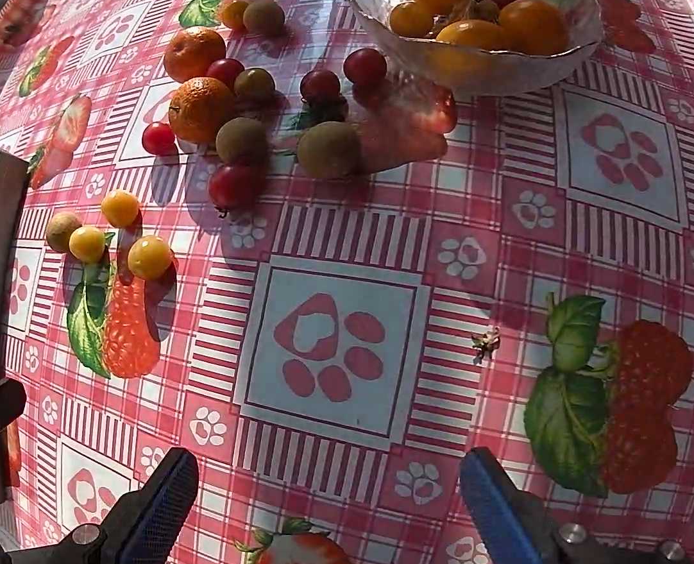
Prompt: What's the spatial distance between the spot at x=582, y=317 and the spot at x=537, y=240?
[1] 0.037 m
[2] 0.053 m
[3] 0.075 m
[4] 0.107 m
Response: [1]

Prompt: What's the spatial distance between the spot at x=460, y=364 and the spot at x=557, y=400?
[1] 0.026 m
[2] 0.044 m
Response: [2]

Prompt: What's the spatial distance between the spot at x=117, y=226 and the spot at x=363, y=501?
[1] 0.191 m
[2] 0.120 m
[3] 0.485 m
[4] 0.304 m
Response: [1]

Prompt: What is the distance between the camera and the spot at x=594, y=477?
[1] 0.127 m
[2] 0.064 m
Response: [1]

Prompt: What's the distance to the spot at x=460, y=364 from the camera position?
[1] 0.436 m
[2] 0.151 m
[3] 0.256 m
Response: [2]

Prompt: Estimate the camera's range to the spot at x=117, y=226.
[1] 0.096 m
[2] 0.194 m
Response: [2]

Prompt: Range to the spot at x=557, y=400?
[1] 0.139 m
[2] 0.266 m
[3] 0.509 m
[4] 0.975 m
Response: [1]

